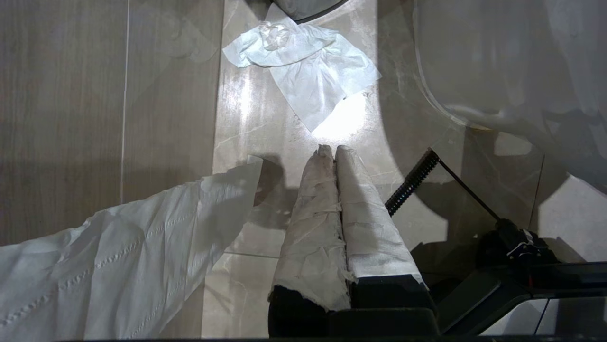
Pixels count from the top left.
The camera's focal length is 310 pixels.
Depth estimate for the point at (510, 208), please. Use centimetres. Depth: 57.2 centimetres.
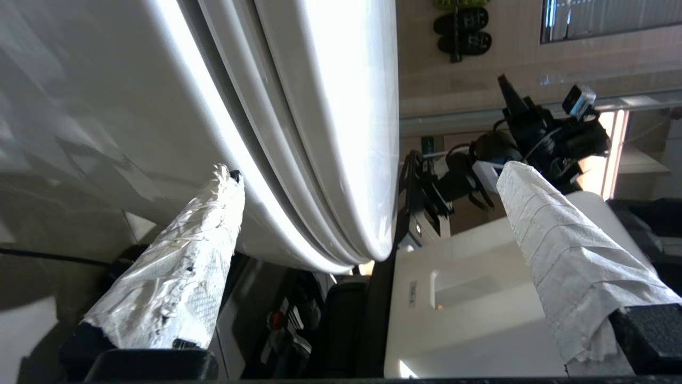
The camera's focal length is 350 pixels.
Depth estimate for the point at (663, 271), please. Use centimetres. Depth: 27.8 centimetres.
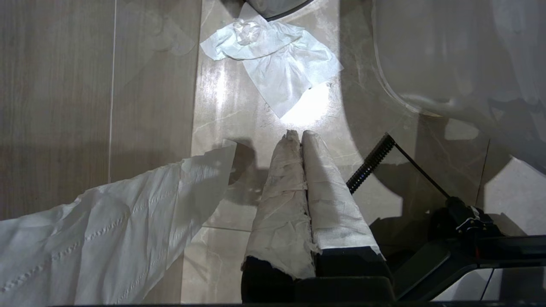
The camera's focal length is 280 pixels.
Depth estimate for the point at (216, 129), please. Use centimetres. Depth: 57.6 centimetres.
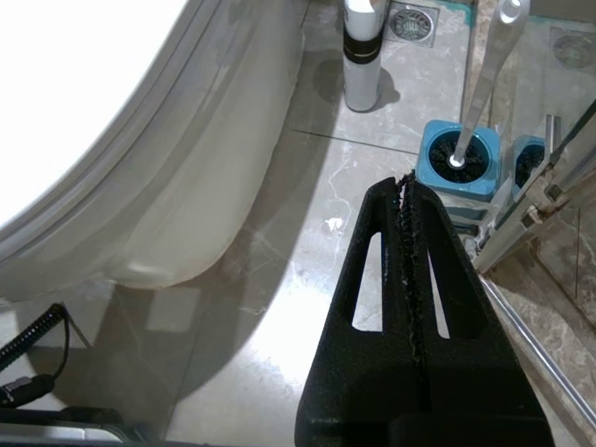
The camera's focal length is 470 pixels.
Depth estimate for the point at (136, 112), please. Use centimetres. Depth: 34.4 centimetres.
